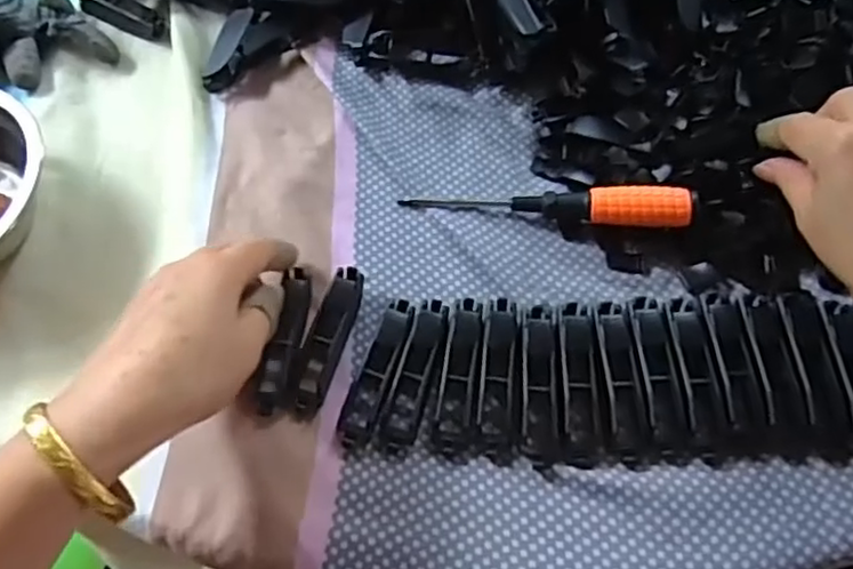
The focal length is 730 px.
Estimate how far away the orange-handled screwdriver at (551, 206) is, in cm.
39.9
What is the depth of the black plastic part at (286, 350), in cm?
37.8
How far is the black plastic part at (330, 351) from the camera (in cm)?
37.4
